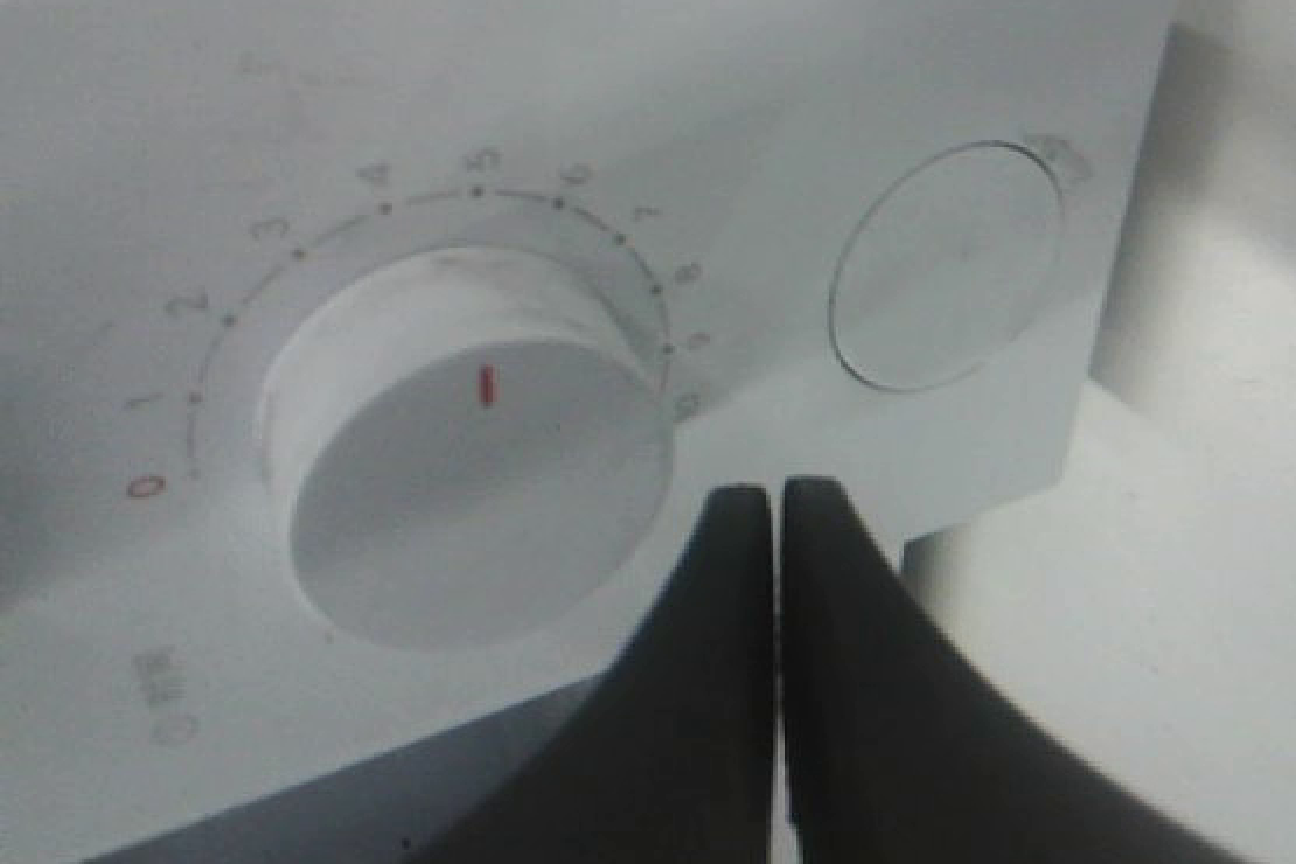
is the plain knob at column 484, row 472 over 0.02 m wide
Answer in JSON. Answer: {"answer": true}
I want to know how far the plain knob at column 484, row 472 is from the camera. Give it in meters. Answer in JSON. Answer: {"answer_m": 0.104}
